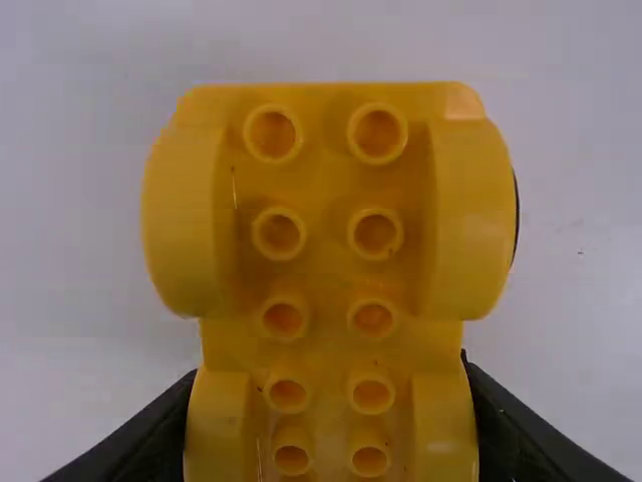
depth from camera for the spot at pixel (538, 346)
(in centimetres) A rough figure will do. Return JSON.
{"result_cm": 13}
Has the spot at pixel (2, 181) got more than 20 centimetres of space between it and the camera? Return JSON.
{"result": false}
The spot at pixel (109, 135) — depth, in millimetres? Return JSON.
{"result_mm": 116}
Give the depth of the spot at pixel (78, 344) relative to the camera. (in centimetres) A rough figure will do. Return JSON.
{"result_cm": 13}
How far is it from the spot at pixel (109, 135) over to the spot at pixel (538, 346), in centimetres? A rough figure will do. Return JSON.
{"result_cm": 15}
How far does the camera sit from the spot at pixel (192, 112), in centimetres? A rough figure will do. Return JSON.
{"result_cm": 6}
